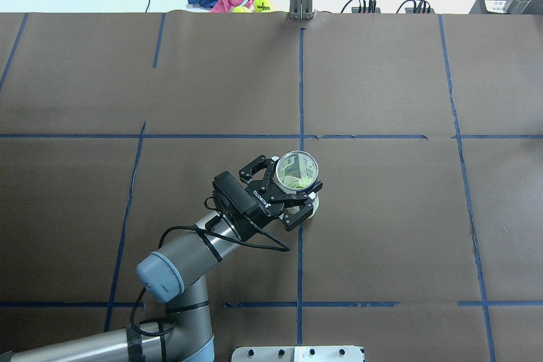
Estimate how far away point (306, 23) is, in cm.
102.3
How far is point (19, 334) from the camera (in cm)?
73.0
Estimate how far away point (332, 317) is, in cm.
74.8
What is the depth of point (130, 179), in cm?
85.2
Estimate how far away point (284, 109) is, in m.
0.93
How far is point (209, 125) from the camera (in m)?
0.90
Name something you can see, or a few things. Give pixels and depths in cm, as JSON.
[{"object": "pink and blue cloth pile", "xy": [216, 4], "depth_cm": 116.2}, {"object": "steel cup", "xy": [514, 5], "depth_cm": 107.8}]
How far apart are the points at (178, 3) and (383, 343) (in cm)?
118.8
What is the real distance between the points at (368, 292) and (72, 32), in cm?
106.4
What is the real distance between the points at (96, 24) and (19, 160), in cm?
44.0
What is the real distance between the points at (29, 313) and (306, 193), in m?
0.64
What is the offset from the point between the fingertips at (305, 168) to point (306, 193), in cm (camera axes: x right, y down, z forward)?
0.2, 4.4, -3.8
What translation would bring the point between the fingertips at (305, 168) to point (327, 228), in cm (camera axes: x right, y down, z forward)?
4.9, 13.3, 15.3
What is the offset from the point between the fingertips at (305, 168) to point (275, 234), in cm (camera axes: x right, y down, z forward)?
-7.0, 14.7, 14.9
